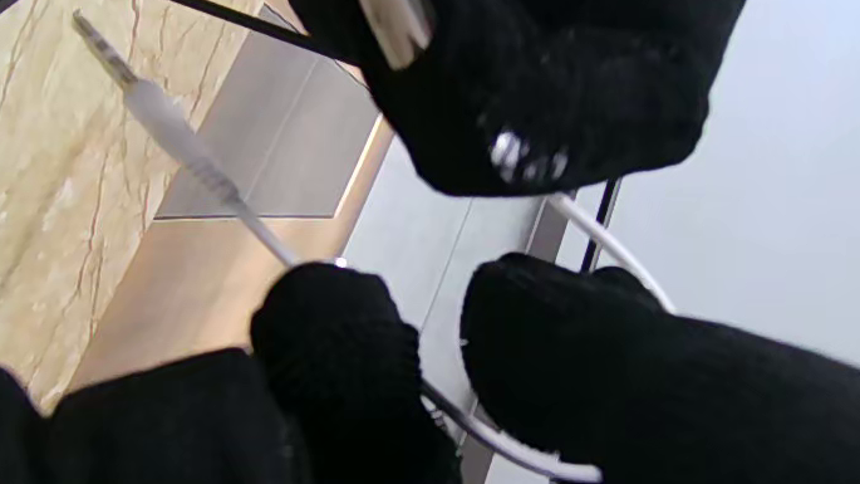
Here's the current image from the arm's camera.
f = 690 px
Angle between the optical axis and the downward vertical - 89°
